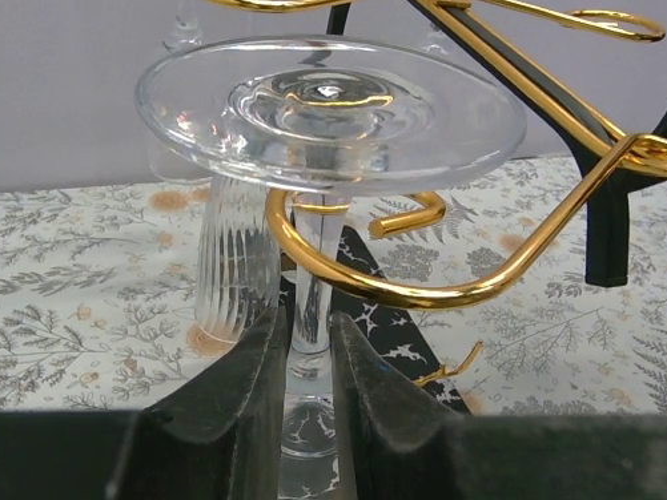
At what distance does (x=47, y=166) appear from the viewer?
1.763ft

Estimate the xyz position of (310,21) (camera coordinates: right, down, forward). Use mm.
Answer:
(-24, -239, 549)

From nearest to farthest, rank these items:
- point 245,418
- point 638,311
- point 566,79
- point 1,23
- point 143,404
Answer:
point 245,418 < point 143,404 < point 1,23 < point 638,311 < point 566,79

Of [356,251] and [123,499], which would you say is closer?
[123,499]

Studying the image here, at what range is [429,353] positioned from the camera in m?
0.417

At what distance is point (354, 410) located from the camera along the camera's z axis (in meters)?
0.080

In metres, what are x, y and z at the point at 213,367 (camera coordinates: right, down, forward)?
(-0.023, 0.022, 0.097)

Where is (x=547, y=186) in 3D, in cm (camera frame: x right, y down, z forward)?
(29.0, -8.5, 71.7)

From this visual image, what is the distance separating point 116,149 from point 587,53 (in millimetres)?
633

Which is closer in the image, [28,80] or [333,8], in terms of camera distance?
[333,8]

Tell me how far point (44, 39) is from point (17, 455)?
543mm

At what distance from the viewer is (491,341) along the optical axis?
466mm

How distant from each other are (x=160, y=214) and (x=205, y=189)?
0.068 meters

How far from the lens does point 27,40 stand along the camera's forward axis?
464 millimetres

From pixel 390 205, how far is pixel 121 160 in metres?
0.307

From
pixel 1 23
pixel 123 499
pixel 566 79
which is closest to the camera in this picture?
pixel 123 499

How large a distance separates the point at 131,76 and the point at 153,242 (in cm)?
17.0

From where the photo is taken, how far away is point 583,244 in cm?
61.7

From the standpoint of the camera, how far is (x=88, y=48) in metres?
0.487

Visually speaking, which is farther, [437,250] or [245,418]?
[437,250]

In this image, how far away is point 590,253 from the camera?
18.3cm

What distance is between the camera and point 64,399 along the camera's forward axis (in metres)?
0.354

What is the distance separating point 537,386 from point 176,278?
32.3 centimetres
